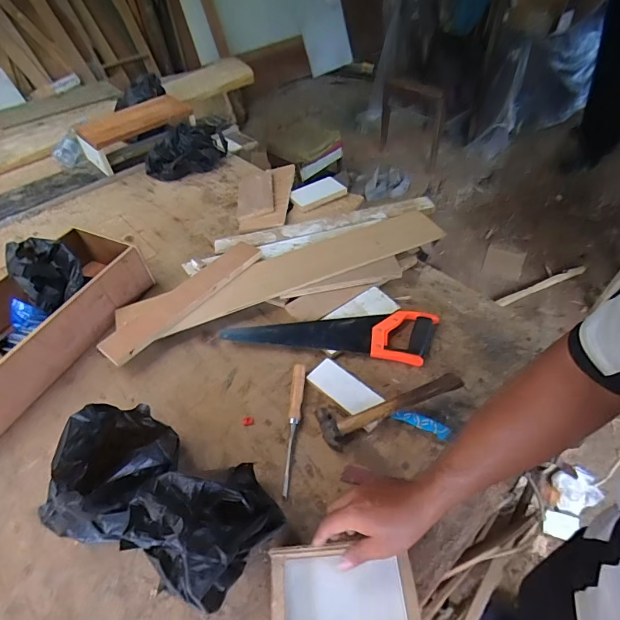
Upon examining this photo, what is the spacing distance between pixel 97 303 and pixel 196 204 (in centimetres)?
49.2

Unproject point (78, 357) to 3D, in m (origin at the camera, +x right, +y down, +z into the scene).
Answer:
(-0.486, 0.099, 0.831)

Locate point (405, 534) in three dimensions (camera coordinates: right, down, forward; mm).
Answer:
(111, 260, 459)

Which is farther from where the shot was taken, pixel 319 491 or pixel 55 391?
pixel 55 391

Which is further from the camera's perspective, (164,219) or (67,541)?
(164,219)

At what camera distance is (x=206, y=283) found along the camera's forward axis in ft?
2.95

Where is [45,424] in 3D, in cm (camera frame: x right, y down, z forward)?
(-48.6, 21.1, 72.6)

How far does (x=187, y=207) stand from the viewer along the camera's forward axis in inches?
46.96

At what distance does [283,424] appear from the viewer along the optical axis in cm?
70.7

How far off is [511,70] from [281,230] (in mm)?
2091

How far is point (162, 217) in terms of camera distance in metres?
1.17

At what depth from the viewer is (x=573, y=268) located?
1.91 metres

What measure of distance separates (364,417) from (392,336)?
0.21 metres

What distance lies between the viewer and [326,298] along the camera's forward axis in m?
0.88

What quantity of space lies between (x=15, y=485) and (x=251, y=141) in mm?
1305

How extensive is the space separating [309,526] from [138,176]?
1217 mm

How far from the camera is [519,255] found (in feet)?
6.71

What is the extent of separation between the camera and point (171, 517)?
1.597ft

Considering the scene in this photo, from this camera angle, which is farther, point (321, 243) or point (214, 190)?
point (214, 190)

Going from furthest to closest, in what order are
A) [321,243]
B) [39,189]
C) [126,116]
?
1. [126,116]
2. [39,189]
3. [321,243]

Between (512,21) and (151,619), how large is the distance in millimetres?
2831

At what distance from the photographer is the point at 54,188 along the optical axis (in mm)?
1291

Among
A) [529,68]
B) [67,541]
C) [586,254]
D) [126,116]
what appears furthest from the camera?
[529,68]
